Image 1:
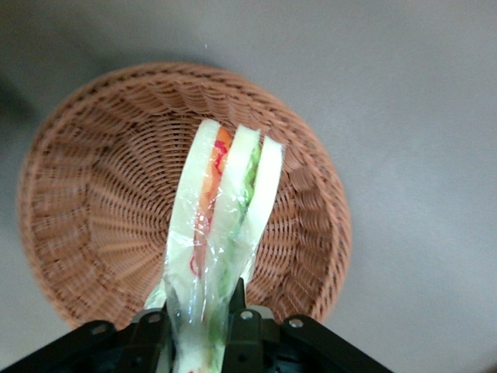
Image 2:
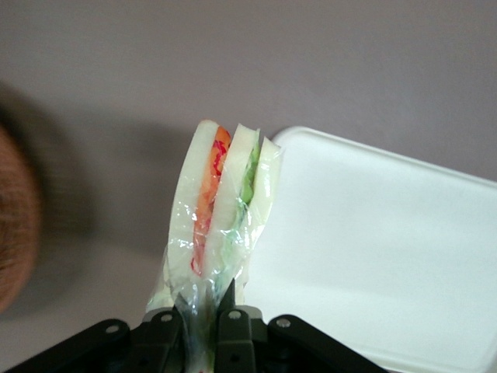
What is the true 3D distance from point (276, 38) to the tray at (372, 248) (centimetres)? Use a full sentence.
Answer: A string stretched from point (276, 38) to the tray at (372, 248) would measure 26.3 cm.
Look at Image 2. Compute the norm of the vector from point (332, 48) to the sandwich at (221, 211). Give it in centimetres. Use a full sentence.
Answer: Point (332, 48) and the sandwich at (221, 211) are 24.9 cm apart.
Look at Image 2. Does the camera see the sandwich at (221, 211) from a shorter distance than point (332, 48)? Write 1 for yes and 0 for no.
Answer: 1
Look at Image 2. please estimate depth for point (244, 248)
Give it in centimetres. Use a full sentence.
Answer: The distance from the camera to point (244, 248) is 14.9 cm.
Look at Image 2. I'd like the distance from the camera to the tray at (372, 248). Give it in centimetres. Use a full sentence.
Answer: Relative to the camera, the tray at (372, 248) sits at a depth of 36.2 cm.
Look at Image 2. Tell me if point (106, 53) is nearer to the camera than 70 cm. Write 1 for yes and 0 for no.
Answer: 1
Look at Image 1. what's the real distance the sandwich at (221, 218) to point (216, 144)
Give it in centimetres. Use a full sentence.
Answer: Between the sandwich at (221, 218) and point (216, 144), the distance is 3.5 cm.
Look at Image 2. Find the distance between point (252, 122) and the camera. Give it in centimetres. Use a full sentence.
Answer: From where the picture was taken, point (252, 122) is about 32.8 cm away.
